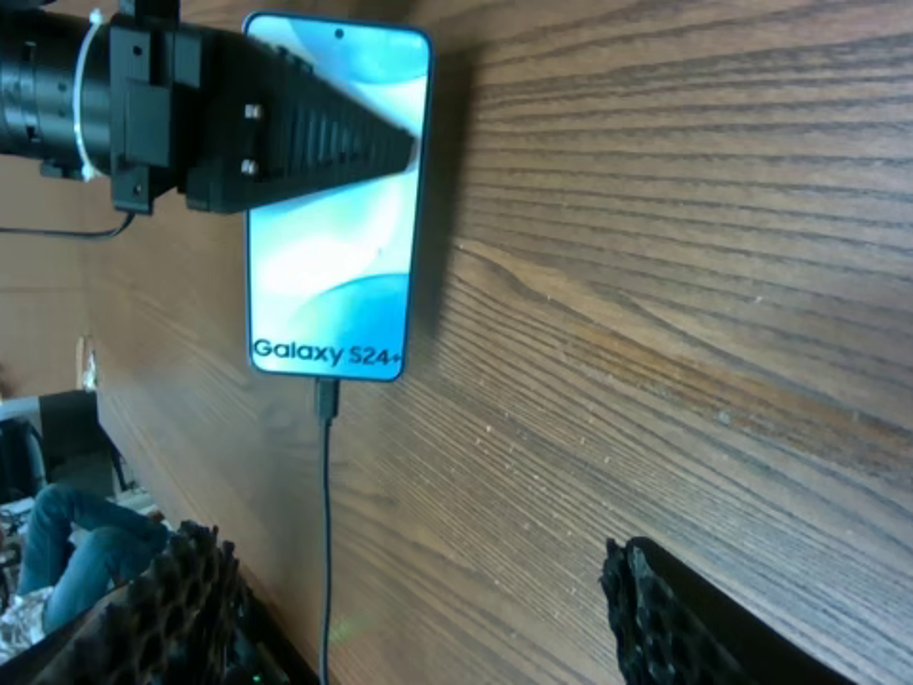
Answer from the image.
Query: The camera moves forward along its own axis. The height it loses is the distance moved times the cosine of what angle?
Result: 47 deg
